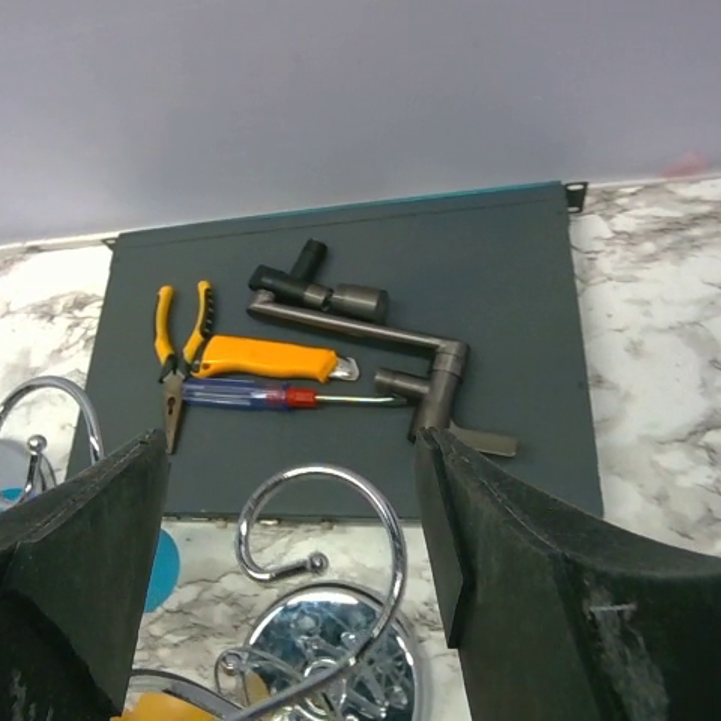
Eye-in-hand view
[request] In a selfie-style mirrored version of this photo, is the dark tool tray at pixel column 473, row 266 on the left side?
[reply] yes
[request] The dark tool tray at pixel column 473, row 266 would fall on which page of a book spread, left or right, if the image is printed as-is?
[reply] right
